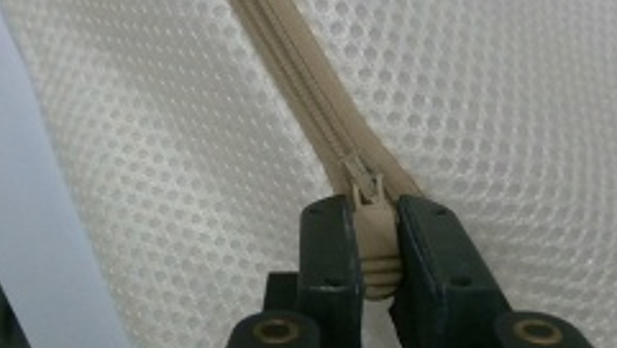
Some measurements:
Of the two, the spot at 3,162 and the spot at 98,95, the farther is the spot at 3,162.
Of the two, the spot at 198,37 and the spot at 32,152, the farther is the spot at 32,152.
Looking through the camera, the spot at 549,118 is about 0.112 meters away.
